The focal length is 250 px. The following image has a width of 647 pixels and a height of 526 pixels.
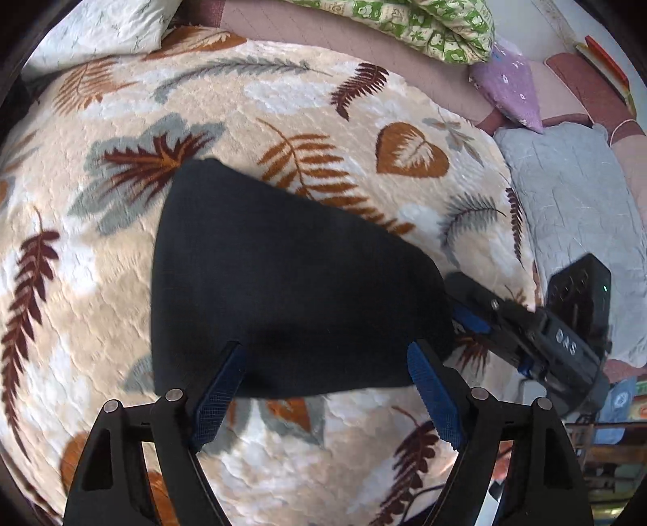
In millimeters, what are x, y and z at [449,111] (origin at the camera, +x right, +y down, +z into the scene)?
(254, -331, 390)

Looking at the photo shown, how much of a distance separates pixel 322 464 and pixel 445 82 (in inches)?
23.50

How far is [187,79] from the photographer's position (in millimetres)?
208

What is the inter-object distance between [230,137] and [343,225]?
149 mm

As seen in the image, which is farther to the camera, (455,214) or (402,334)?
(455,214)

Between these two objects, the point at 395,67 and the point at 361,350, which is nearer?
the point at 361,350

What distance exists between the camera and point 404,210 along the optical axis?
0.23 meters

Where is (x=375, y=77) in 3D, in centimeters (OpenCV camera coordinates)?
(8.1, -32.2, 31.5)

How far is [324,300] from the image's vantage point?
16.5cm

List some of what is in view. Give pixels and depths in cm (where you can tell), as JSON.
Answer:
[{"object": "leaf-patterned blanket", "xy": [282, 101], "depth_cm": 24.1}, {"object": "green patterned quilt", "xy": [425, 28]}, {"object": "white pillow", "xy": [101, 28]}, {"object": "folded pants", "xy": [291, 291], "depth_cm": 16.0}]

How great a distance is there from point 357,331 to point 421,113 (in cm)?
37.6

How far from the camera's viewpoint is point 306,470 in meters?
0.15

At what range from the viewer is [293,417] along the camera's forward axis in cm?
16.3

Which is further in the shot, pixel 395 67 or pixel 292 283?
pixel 395 67

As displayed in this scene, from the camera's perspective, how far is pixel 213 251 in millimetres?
152

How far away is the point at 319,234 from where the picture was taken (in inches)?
7.04

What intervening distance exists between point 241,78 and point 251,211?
22.2 centimetres

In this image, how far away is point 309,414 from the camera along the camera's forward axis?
6.59 inches
